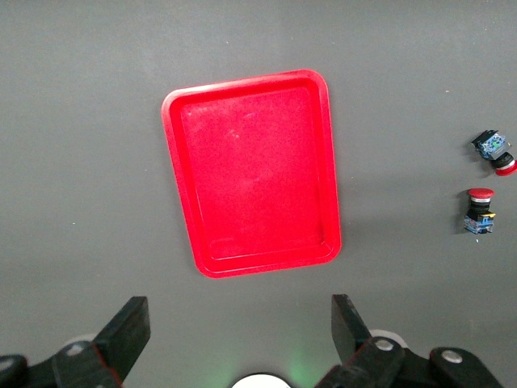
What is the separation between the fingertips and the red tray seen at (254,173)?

~39.9 cm

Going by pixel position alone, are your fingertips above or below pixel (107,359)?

above

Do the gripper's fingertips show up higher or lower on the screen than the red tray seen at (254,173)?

lower

